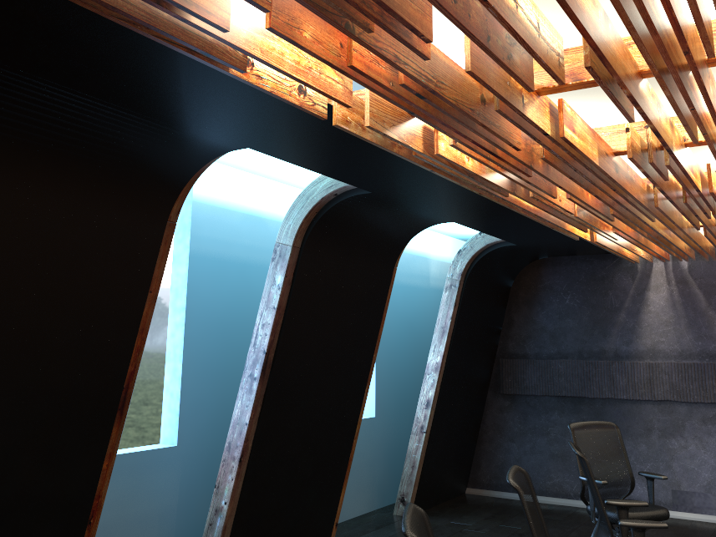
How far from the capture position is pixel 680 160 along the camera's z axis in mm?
4145

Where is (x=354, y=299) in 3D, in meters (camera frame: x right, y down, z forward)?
(-0.03, 0.27, 6.74)

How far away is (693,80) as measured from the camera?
10.6 ft

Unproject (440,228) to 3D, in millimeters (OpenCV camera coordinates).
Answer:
(1195, -584, 10597)

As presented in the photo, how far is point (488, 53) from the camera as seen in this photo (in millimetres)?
2589

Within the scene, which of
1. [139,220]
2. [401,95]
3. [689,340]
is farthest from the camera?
[689,340]

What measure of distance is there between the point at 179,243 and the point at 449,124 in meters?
3.78

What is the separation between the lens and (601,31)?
8.51ft

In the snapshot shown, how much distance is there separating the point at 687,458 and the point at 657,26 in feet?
24.9

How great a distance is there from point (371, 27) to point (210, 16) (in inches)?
21.1

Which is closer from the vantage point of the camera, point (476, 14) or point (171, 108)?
point (476, 14)

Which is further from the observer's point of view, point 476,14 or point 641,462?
point 641,462

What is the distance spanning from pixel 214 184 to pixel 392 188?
2110 millimetres

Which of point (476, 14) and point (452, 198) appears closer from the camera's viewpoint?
point (476, 14)

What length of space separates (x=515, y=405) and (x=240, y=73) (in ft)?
25.8

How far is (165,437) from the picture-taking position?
6.43m

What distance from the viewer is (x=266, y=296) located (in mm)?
5924

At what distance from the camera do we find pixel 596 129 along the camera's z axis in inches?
183

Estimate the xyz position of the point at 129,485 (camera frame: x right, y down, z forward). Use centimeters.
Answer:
(-176, 166, 591)

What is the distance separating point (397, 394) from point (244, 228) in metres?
3.58

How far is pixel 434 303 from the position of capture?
10.8 meters

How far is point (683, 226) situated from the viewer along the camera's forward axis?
258 inches

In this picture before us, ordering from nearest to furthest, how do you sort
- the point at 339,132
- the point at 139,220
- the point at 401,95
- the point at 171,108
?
the point at 401,95 → the point at 171,108 → the point at 339,132 → the point at 139,220
